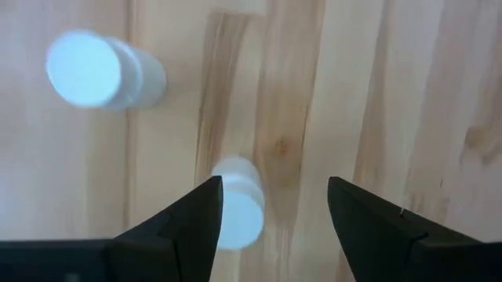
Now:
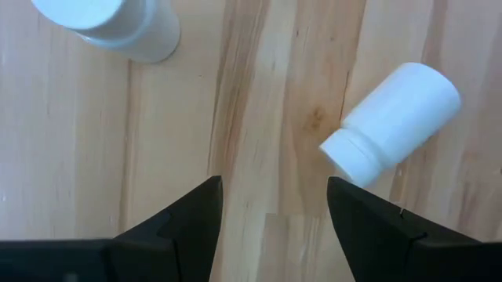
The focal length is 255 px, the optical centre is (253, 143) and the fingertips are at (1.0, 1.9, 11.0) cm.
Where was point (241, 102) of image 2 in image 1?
[219, 135]
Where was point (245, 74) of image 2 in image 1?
[221, 113]
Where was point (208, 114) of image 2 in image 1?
[192, 143]
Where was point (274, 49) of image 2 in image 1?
[244, 93]
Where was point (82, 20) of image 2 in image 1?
[94, 96]
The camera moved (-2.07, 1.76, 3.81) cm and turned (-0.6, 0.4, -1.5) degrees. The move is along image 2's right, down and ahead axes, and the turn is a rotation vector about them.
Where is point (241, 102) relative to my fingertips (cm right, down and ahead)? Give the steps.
In image 1: (219, 135)
Lens distortion: small
Corrected for the turn = (219, 135) rotated by (0.6, -0.4, 1.5) degrees = (217, 131)
Shift in y = 131 − 102 = 29 px
Pixels from centre = 131 − 143 = -12 px
Depth = (focal length × move down − pixels from centre × move ahead) ÷ shift = (255 × 1.76 − (-12) × 3.81) ÷ 29 = (448.8 − (-45.72)) ÷ 29 = 494.52 ÷ 29 = 17.1 cm
Right of the camera = (x − centre x) × depth ÷ focal length = (241 − 253) × 17.1 ÷ 255 = -0.8 cm
Down from the camera = (y − centre y) × depth ÷ focal length = (102 − 143) × 17.1 ÷ 255 = -2.7 cm
From the fingertips = (right, down, depth) − fingertips = (-0.8, -2.7, 17.1) − (1.0, 1.9, 11.0) = (-1.8, -4.6, 6.1) cm
Between the fingers? no
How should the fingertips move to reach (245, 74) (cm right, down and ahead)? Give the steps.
In image 1: (221, 113)
Lens distortion: small
Corrected for the turn = (221, 113) rotated by (0.6, -0.4, 1.5) degrees = (220, 109)
Shift in y = 109 − 74 = 35 px
Pixels from centre = 109 − 143 = -34 px
Depth = (focal length × move down − pixels from centre × move ahead) ÷ shift = (255 × 1.76 − (-34) × 3.81) ÷ 35 = (448.8 − (-129.54)) ÷ 35 = 578.34 ÷ 35 = 16.5 cm
Right of the camera = (x − centre x) × depth ÷ focal length = (245 − 253) × 16.5 ÷ 255 = -0.5 cm
Down from the camera = (y − centre y) × depth ÷ focal length = (74 − 143) × 16.5 ÷ 255 = -4.5 cm
From the fingertips = (right, down, depth) − fingertips = (-0.5, -4.5, 16.5) − (1.0, 1.9, 11.0) = (-1.5, -6.4, 5.5) cm
Between the fingers? no
